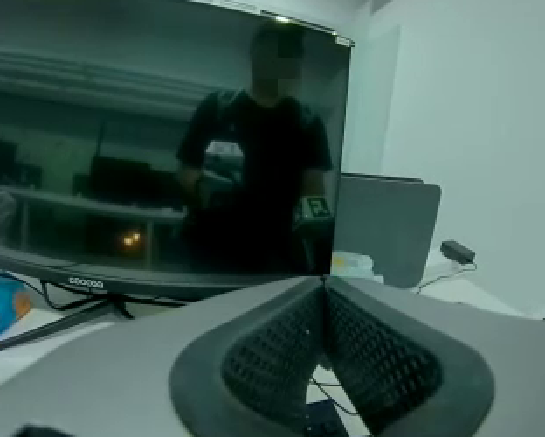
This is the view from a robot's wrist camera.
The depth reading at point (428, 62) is 167 cm.
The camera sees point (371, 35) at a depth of 247 cm.
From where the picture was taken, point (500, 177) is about 122 cm away.
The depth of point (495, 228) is 129 cm.
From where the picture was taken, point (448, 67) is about 149 cm away.
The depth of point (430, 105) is 172 cm.
